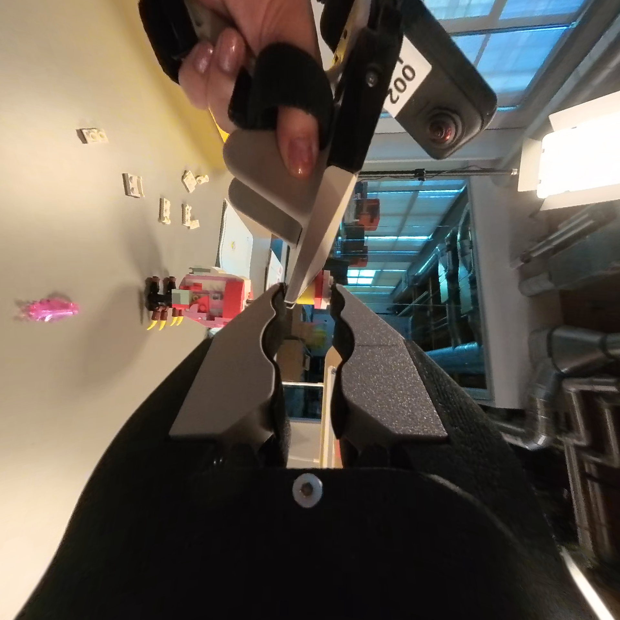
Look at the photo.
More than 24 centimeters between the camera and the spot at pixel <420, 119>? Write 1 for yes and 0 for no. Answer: 0
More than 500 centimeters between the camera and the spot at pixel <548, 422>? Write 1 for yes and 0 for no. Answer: 0
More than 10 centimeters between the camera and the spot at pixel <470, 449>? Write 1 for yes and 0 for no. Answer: 0
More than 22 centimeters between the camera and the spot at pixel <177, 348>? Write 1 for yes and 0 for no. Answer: 1
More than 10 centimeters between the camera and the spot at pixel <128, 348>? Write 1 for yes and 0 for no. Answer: 1
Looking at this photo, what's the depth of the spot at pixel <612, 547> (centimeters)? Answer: 204.0
